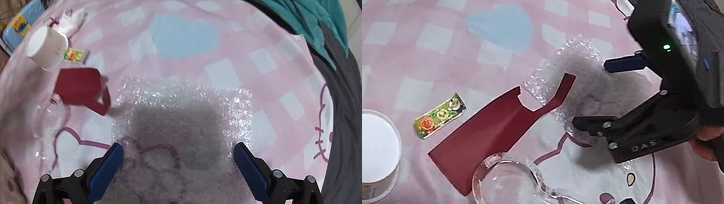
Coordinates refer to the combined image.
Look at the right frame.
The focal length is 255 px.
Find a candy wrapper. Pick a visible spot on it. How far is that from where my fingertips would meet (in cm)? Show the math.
Where the fingertips would meet: at (514, 202), depth ≈ 13.1 cm
Candy wrapper: at (439, 119), depth ≈ 22.8 cm
Forward = object depth − fingertip depth = 22.8 − 13.1 = 9.7 cm
Right of the fingertips ≈ -6.9 cm
Down from the fingertips ≈ -4.9 cm
Distance = √(forward² + right² + down²) = √(9.7² + (-6.9)² + (-4.9)²) = 12.9 cm
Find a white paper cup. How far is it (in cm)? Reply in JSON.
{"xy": [363, 154], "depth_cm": 14.9}
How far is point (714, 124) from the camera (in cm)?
15.7
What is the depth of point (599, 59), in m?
0.31
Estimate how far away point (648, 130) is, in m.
0.19
